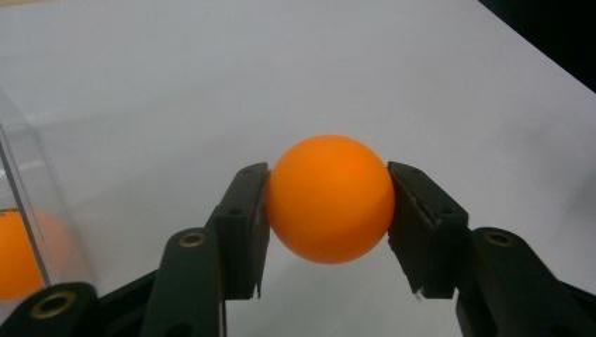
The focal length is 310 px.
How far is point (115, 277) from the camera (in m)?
0.165
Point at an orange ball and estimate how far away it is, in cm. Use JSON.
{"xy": [329, 202], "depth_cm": 8.0}
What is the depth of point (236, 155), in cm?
22.3
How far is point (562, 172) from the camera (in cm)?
30.7
